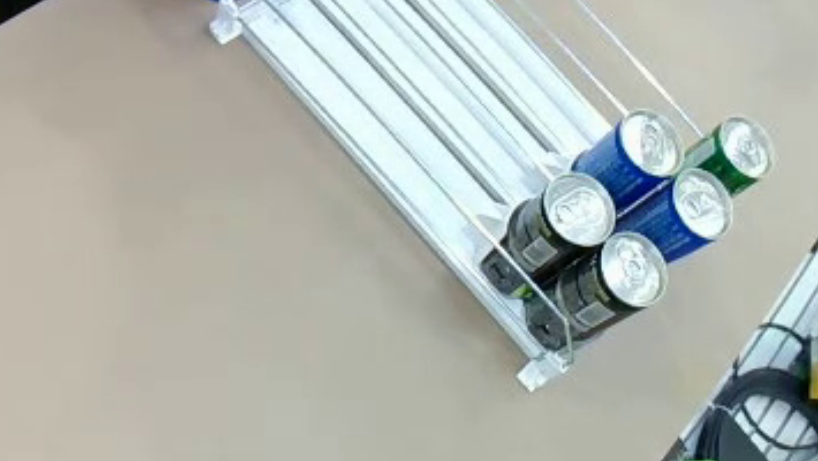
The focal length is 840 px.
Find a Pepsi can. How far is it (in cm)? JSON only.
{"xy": [690, 210], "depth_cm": 53.8}
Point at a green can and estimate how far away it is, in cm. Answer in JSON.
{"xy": [736, 153], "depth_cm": 56.9}
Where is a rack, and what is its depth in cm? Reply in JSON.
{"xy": [438, 88], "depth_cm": 67.8}
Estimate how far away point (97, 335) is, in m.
0.539
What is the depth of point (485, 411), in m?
0.602
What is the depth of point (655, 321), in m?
0.672
